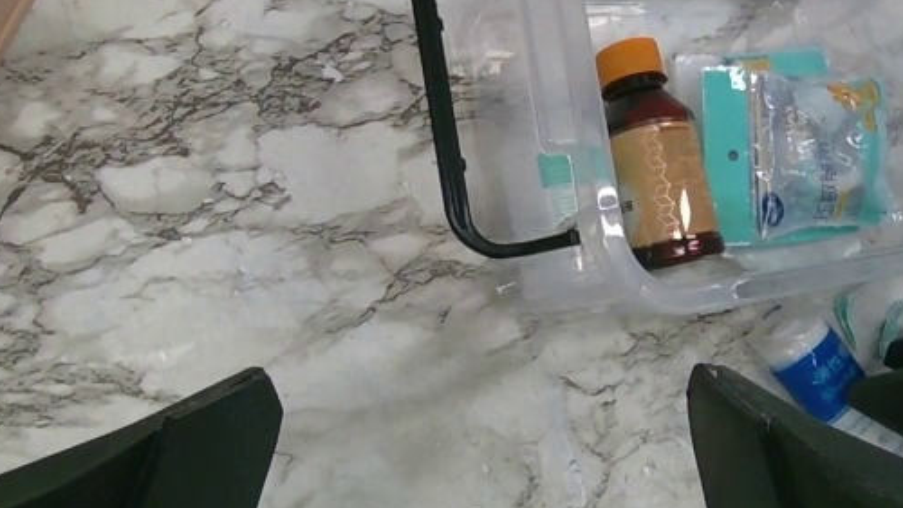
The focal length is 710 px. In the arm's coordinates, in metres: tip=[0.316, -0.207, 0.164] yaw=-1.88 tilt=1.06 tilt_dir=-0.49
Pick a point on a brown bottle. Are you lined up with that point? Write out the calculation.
Brown bottle: at (663, 188)
Going straight down, the gripper lands at: (384, 393)
Offset right in the picture ≈ 0.106 m
Offset up in the picture ≈ 0.082 m
Picture right, in the arm's axes = (cos(yaw), sin(yaw)) = (cos(-1.88), sin(-1.88)) = (-0.304, -0.953)
Picture up, in the arm's axes = (-sin(yaw), cos(yaw)) = (0.953, -0.304)
Move = offset right * picture right + offset up * picture up = 0.106 * (-0.304, -0.953) + 0.082 * (0.953, -0.304) = (0.046, -0.126) m
New position = tip + move = (0.316, -0.207) + (0.046, -0.126) = (0.362, -0.333) m
Length of the move = sqrt(0.046^2 + (-0.126)^2) = 0.134 m
Lined up (within 0.02 m)? 0.134 >= 0.02, so no
